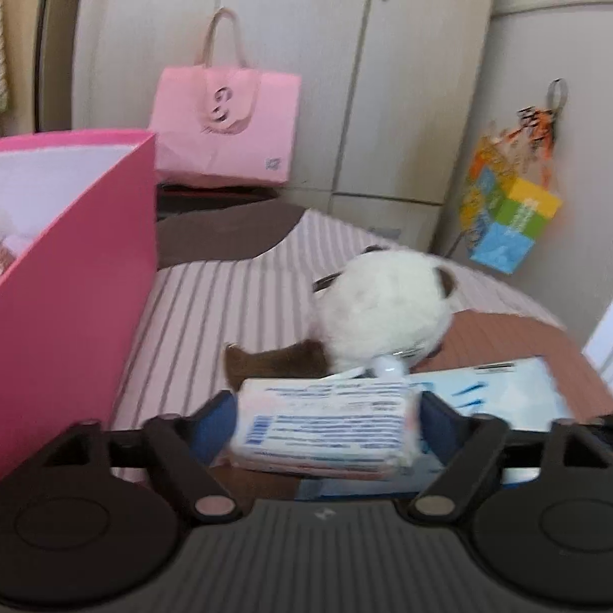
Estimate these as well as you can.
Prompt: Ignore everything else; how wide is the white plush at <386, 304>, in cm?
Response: 7.4 centimeters

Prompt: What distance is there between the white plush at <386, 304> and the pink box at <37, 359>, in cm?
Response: 15.5 centimeters

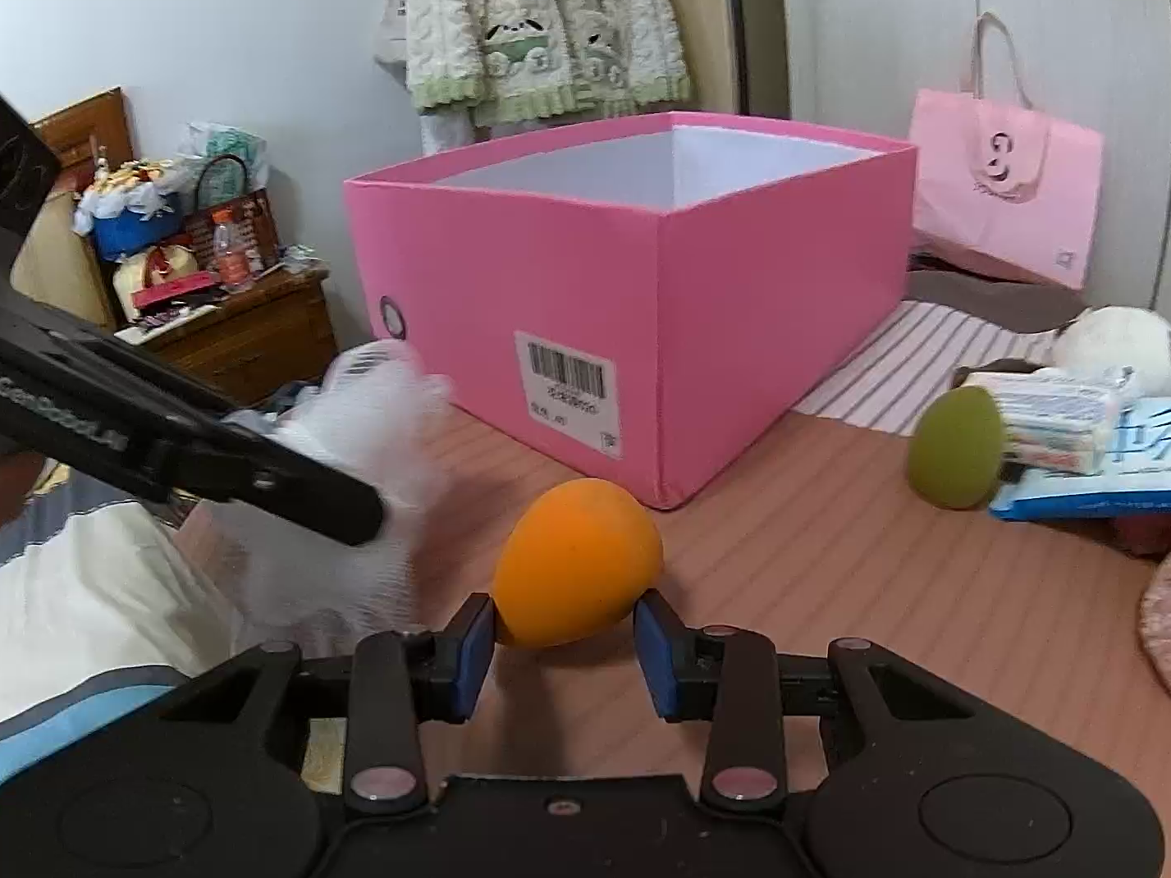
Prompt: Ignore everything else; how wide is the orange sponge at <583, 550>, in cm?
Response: 3.4 centimeters

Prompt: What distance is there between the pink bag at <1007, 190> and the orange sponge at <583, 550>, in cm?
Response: 90.0 centimeters

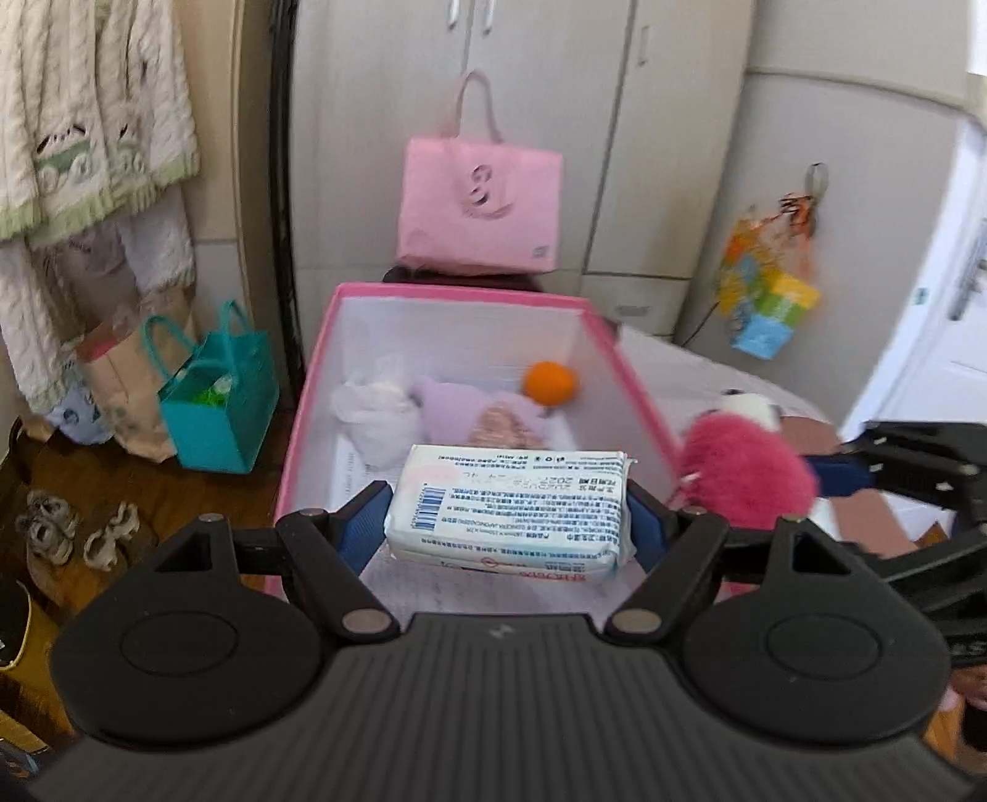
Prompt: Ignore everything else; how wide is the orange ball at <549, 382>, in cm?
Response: 4.5 centimeters

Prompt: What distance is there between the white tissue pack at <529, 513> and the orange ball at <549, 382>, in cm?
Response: 26.6 centimeters

